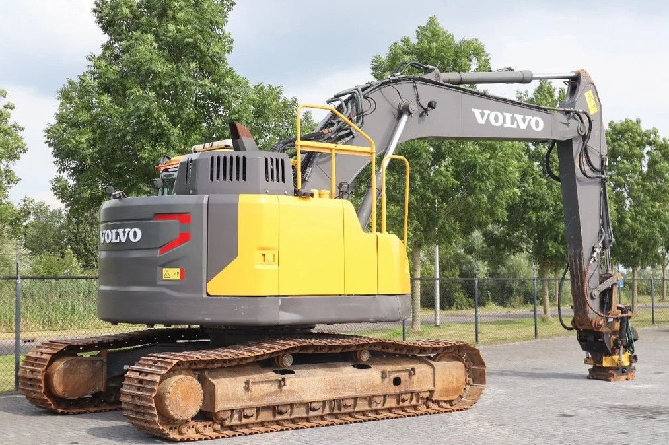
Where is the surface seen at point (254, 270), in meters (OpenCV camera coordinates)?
(-0.88, 0.53, 9.37)

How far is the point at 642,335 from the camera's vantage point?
82.9ft

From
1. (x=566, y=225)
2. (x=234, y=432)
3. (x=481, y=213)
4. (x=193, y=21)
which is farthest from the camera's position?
(x=481, y=213)

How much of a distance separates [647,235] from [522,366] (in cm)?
1926

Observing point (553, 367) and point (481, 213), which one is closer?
point (553, 367)

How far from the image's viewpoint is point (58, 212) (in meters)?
49.0

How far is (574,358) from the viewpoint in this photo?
17.8m

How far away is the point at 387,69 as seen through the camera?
23318mm

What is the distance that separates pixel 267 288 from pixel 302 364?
48.1 inches

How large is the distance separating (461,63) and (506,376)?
11.0 m

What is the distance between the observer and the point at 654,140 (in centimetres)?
3577

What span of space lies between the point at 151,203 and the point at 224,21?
911cm

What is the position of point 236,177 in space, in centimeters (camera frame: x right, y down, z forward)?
(-111, -51, 964)

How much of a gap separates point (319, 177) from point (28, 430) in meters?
4.52

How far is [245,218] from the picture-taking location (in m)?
9.38

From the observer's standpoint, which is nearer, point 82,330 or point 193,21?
point 193,21

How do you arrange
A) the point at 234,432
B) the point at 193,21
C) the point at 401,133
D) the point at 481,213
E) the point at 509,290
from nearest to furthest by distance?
the point at 234,432 < the point at 401,133 < the point at 193,21 < the point at 481,213 < the point at 509,290

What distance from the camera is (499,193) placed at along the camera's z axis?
78.7ft

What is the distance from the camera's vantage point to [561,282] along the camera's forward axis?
13972 mm

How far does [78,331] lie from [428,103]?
11.4 m

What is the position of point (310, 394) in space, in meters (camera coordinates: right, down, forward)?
(-0.27, 1.97, 9.68)

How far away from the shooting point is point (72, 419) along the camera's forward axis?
408 inches

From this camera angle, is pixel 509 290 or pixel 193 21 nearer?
pixel 193 21
